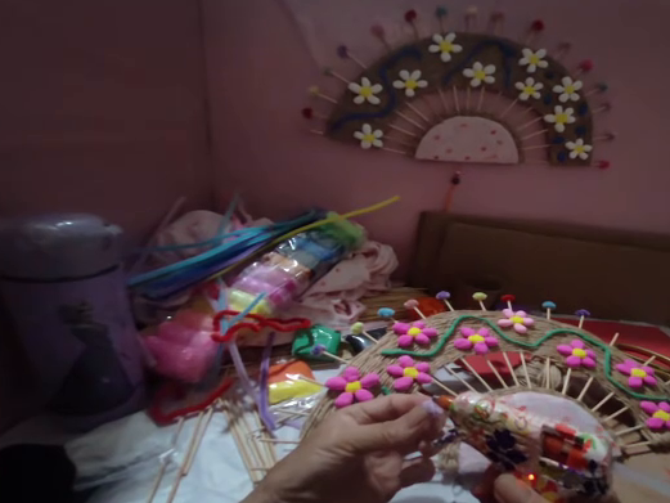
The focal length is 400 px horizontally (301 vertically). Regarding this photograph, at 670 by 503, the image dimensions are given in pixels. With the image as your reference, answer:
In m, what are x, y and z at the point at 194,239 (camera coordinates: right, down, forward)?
(-0.145, -0.016, 0.503)

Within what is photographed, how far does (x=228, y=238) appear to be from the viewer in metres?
0.508

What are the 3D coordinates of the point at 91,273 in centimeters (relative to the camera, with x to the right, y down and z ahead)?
(-15.5, 2.1, 32.1)

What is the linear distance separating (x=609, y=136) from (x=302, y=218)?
1.529 feet

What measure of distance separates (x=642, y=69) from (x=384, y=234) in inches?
18.42

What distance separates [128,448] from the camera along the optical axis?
1.139 ft

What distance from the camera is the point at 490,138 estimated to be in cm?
52.9

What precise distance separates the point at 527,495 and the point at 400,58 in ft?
1.923

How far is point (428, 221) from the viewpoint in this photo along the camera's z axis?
1.999 ft

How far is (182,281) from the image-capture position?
429mm

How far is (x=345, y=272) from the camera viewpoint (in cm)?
55.1

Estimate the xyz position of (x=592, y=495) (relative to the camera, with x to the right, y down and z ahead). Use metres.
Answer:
(0.119, 0.153, 0.158)

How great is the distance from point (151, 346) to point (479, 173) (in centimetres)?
47.8

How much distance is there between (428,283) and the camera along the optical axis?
628 mm

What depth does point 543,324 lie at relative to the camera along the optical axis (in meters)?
0.414

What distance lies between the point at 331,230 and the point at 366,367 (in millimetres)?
264

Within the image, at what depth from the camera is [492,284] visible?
0.570 metres

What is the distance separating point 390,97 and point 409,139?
71mm
